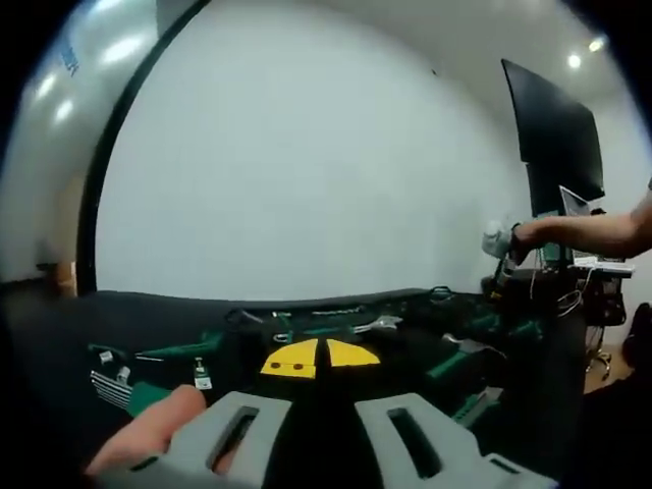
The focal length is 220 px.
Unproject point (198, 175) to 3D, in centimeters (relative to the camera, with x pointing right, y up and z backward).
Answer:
(-38.2, 20.0, -52.0)

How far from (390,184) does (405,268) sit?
34.3cm

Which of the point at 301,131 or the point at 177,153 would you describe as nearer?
the point at 177,153

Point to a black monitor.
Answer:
[556,139]

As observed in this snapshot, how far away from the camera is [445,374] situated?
145 mm

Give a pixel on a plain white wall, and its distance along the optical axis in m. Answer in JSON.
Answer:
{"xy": [305, 154], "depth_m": 0.666}

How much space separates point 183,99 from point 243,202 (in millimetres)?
453

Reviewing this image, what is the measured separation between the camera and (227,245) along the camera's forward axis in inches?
22.02

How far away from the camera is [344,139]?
28.91 inches

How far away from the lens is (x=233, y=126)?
56.2 cm

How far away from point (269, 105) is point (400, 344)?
767 millimetres

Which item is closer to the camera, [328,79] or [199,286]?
[199,286]

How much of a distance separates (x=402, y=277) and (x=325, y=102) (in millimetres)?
760

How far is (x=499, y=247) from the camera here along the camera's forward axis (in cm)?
36.9

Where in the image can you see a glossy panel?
[60,93]

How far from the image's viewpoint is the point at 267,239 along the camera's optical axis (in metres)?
0.610

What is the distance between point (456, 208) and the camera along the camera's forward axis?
101.8cm

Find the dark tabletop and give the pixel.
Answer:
(60, 315)

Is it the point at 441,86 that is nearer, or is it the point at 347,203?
the point at 347,203

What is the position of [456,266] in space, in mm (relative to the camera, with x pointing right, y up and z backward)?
(677, -114, -1012)

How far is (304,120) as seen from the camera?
666mm

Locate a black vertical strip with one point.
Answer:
(106,144)
